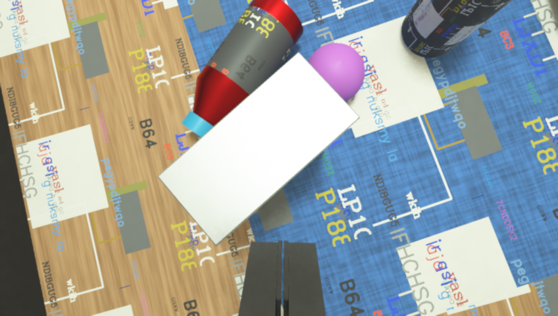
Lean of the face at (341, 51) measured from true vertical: 64°
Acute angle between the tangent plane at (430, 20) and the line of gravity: 0°
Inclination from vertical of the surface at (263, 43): 65°
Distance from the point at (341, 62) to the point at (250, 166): 5 inches
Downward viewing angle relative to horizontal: 85°
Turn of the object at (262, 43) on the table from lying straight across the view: 55°
